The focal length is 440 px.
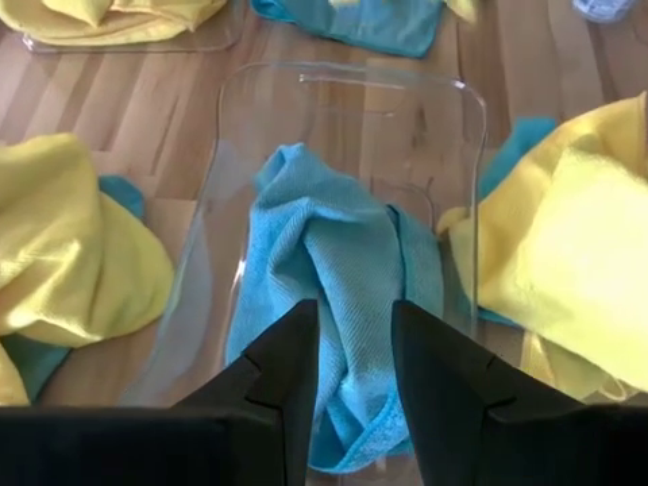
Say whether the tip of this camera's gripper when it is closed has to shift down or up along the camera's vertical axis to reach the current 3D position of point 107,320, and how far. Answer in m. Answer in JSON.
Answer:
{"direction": "down", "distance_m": 0.030}

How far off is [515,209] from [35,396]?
0.353m

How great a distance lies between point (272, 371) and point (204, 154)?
0.348 m

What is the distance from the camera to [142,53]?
44.3 cm

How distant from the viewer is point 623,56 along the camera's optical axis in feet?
1.403

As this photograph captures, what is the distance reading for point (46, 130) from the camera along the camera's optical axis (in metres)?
0.403

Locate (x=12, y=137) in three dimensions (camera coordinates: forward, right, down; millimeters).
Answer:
(399, -288, -98)

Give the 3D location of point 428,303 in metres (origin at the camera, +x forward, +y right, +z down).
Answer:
(0.269, 0.064, 0.037)

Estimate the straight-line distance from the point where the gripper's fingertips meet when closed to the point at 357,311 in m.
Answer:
0.141

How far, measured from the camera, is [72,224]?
28.2cm

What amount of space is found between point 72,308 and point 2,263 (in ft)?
0.163

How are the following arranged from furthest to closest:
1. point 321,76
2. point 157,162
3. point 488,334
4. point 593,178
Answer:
point 321,76 > point 157,162 > point 488,334 > point 593,178

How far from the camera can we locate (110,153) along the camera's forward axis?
1.279ft

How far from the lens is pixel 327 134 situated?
394mm

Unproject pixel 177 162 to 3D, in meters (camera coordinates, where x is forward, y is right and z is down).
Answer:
(0.384, -0.129, -0.071)

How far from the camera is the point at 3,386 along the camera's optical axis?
10.05 inches

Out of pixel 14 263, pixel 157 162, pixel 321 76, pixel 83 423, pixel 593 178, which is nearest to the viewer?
pixel 83 423

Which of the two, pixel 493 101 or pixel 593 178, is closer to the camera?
pixel 593 178

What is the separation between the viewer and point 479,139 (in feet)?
1.270

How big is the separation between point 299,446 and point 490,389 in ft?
0.106

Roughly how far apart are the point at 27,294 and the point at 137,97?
0.231 meters

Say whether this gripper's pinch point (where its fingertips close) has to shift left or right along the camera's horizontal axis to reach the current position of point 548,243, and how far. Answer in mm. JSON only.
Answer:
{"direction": "right", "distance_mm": 117}

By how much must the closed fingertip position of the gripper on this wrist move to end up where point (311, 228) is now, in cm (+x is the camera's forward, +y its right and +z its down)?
(17.2, -1.7, -2.9)

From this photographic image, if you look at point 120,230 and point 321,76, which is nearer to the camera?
point 120,230

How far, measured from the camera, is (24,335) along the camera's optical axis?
27.8cm

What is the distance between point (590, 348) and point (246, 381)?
250 mm
